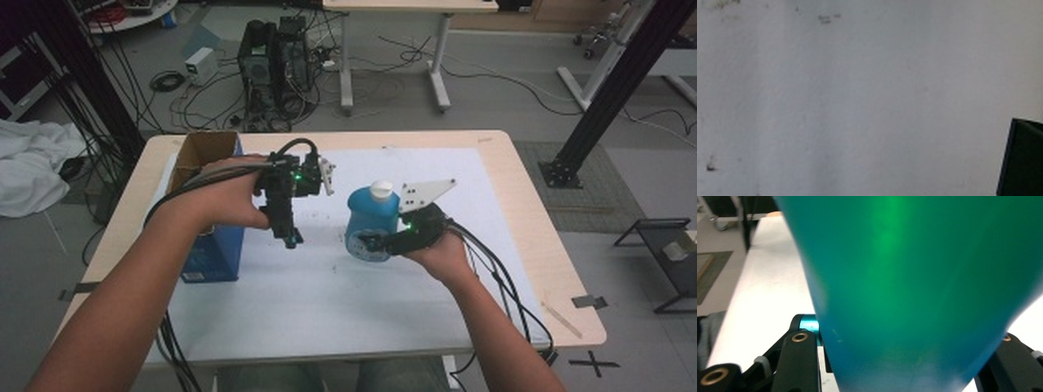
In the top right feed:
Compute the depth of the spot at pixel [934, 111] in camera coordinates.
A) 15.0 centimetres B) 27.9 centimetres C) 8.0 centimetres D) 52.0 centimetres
B
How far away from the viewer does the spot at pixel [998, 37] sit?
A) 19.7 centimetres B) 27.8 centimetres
B
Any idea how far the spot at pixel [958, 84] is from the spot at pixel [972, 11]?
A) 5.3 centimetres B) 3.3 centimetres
A
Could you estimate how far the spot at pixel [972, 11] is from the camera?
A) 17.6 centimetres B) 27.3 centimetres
B
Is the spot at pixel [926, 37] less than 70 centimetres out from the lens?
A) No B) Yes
B
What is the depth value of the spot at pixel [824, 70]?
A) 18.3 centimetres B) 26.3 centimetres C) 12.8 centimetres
B
